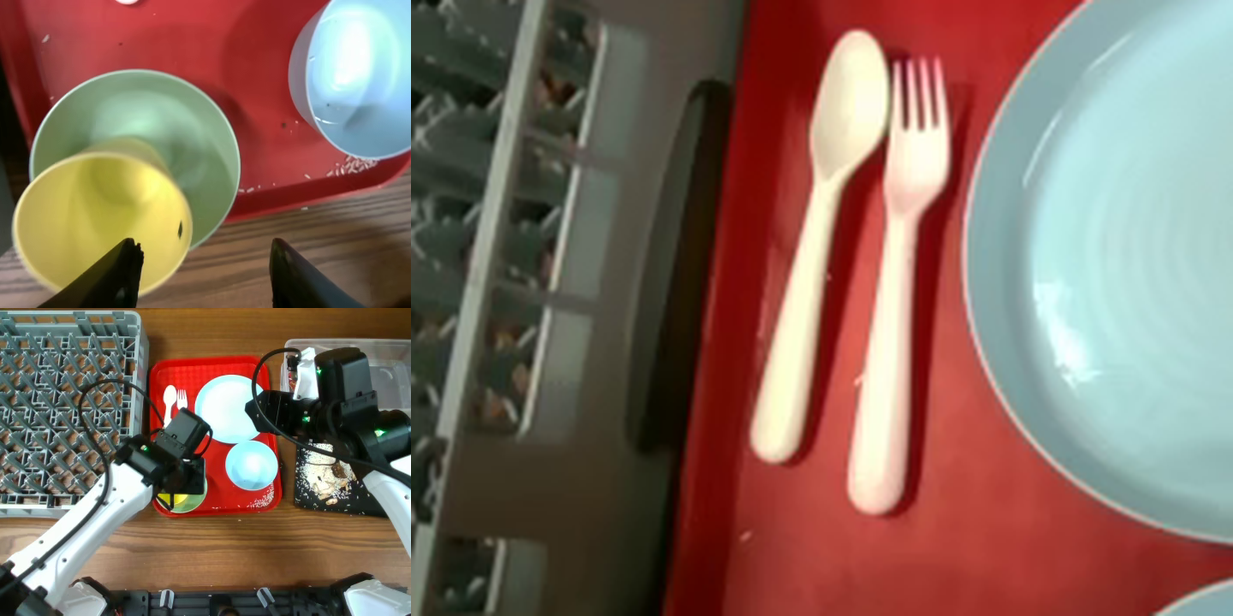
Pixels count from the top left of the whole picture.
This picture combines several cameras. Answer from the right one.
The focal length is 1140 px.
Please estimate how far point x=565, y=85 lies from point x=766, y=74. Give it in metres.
approx 0.079 m
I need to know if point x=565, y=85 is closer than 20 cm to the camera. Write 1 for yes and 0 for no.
0
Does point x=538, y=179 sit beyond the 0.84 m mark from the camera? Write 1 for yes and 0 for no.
0
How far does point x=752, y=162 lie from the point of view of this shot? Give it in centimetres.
About 44.0 cm.
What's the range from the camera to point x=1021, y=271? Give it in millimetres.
That's 371 mm.
